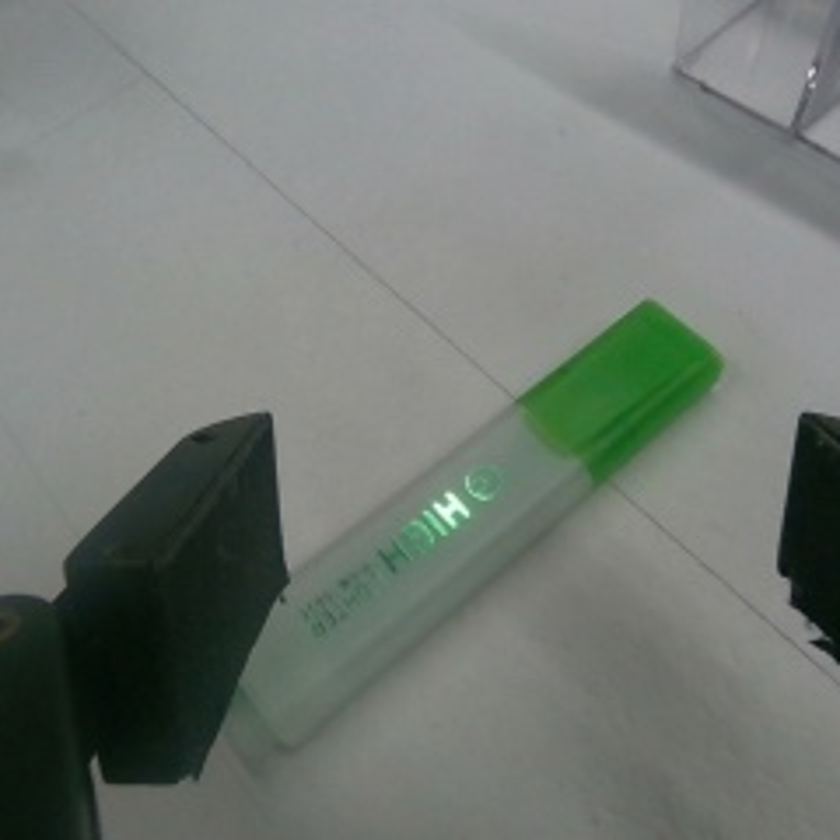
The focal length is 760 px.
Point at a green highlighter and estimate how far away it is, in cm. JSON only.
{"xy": [460, 533], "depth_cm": 14.3}
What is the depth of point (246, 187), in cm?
21.1
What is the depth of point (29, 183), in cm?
22.0
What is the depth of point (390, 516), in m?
0.14
